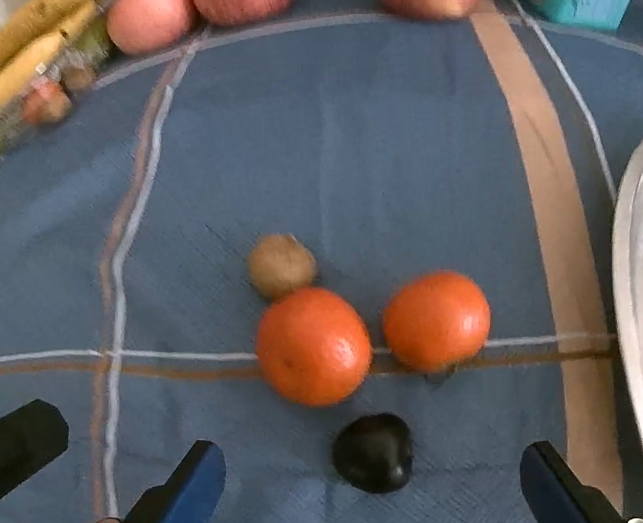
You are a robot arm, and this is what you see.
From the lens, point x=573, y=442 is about 117 millimeters away.
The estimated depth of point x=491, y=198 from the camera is 163 millimeters.
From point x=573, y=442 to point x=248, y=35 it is 304 millimeters.
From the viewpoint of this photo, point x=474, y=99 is 187 millimeters away.
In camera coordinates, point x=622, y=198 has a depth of 124 millimeters.
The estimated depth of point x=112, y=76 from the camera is 275 millimeters.
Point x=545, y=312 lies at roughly 140 millimeters from the camera.
